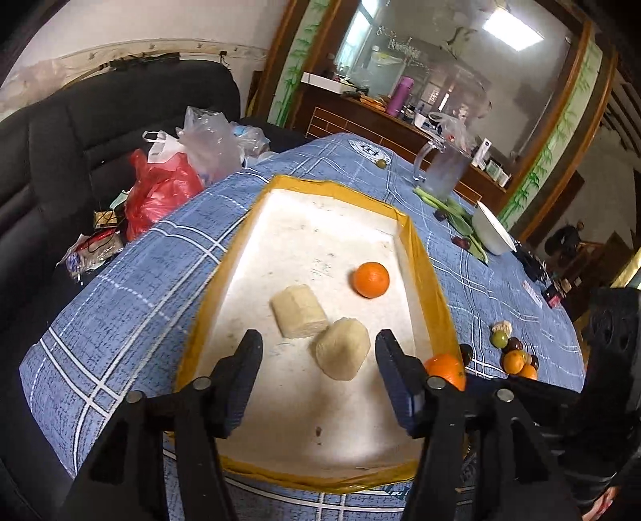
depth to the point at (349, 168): 45.7 centimeters
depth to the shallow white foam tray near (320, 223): 30.0 centimeters
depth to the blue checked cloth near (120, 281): 14.8 centimeters
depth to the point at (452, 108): 94.5 centimeters
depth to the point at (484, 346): 25.9 centimeters
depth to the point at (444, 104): 95.2 centimeters
